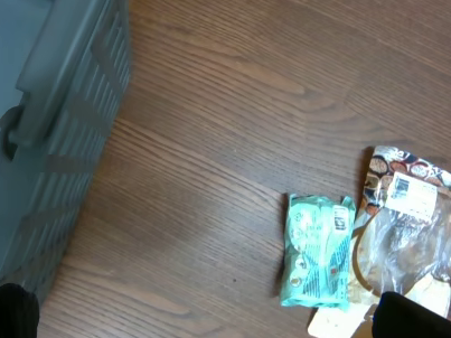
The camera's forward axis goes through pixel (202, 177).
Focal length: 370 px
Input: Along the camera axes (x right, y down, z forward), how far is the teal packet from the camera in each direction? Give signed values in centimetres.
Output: (12.7, 4.2, 39.0)
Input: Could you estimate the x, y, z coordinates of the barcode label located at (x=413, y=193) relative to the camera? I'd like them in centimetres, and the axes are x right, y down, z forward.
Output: (22.5, 1.6, 38.3)
